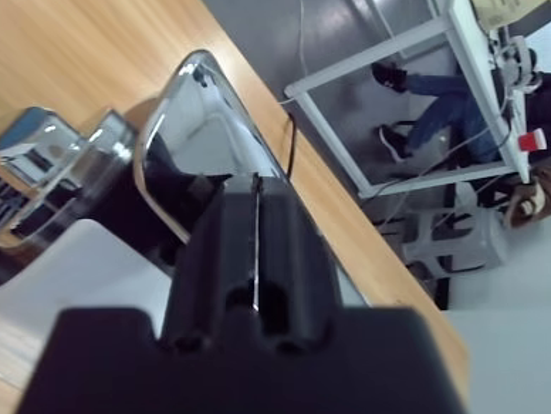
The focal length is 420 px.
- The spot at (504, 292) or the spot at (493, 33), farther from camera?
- the spot at (504, 292)
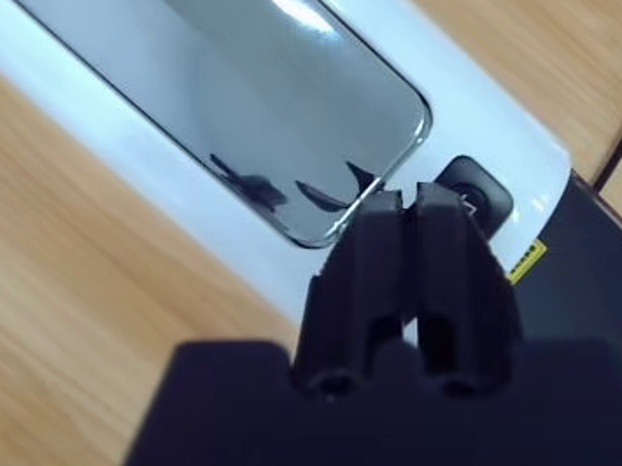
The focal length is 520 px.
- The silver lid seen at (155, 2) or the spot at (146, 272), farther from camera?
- the spot at (146, 272)
